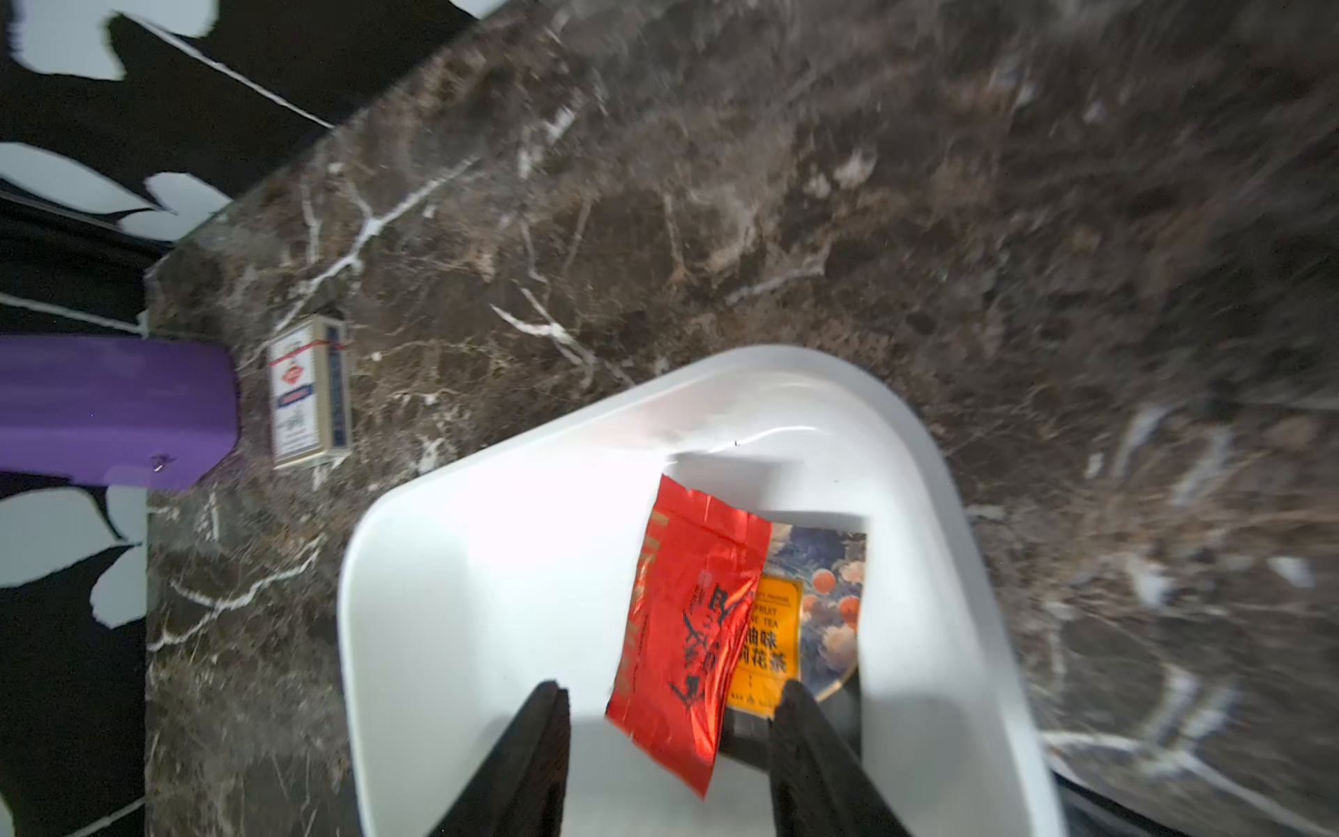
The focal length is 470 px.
The red tea bag at <704, 547> lies at roughly eighteen centimetres from the camera.
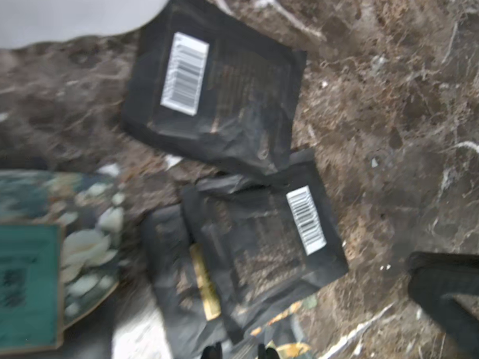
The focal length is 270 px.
The black barcode tea bag at <213, 92> lies at roughly fourteen centimetres from the camera.
